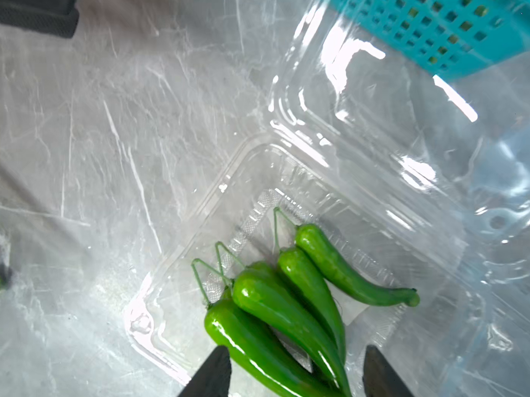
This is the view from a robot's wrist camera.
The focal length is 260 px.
[request] Which way along the image's horizontal axis does the teal basket at (459,31) need to go to meet the pepper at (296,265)? Reply with left or right.
[reply] left
[request] which way vertically in the image should the gripper go to move toward the teal basket at (459,31), down or up?
[reply] up
[request] which way does the teal basket at (459,31) move in the image to get to the pepper, up or down?
[reply] down
[request] If the gripper moves 20 centimeters straight forward, do its fingertips overshoot the position level with the pepper? Write 1 for yes and 0 for no.
[reply] 1
